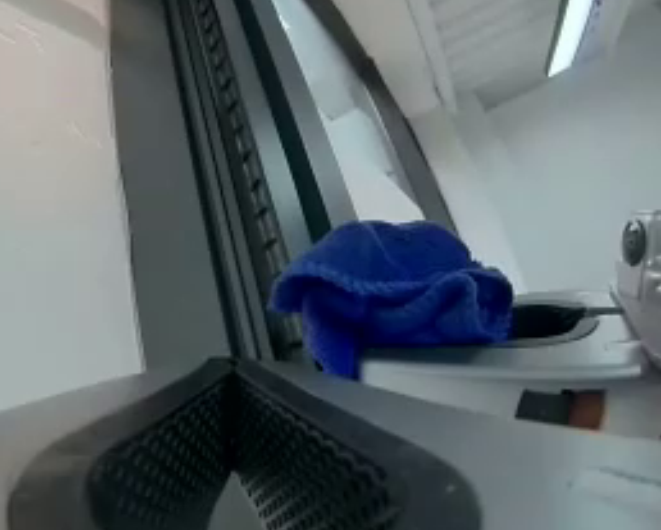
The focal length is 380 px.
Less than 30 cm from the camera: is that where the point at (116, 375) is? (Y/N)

Y.

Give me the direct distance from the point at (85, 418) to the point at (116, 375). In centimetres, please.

~11.0 cm

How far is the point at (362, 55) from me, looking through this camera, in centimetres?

Its depth is about 177.0 cm.

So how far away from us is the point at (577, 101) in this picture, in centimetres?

Around 284.5 cm.

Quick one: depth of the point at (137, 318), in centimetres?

Around 18.1 cm.

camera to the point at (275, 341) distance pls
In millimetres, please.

I'd estimate 168 mm.

